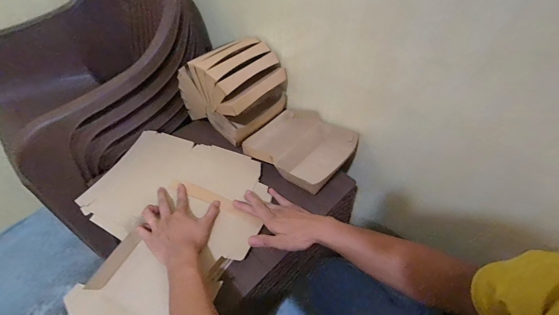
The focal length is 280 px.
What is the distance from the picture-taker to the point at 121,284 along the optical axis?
479mm

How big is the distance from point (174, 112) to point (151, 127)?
0.071 m

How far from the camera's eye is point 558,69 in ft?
1.200

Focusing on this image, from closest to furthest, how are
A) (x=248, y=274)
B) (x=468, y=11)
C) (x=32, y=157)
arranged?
(x=468, y=11)
(x=248, y=274)
(x=32, y=157)

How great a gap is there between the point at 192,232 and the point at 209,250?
0.049 metres

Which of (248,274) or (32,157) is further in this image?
(32,157)

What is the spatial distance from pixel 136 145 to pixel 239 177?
28.9cm

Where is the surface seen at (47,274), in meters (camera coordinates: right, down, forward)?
(-0.923, 0.466, 1.096)

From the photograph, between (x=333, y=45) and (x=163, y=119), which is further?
(x=163, y=119)

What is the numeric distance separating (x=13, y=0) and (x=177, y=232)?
1.057 metres

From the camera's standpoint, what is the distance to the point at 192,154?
2.203 ft

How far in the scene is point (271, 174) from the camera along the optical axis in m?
0.634

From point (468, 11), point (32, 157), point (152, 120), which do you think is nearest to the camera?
point (468, 11)

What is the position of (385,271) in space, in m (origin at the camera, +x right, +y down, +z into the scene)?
(0.172, 0.185, 0.447)

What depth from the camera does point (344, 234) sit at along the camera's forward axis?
47.8cm

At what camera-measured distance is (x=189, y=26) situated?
2.426ft

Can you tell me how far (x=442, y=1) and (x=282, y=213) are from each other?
43.4 cm

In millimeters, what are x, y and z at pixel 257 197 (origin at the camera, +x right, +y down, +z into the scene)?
(-47, 84, 586)

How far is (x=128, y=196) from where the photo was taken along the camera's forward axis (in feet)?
1.984

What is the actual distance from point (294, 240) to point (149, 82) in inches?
21.13

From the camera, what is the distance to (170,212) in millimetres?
545

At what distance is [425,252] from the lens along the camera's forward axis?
44.6 centimetres

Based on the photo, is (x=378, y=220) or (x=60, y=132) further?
(x=378, y=220)
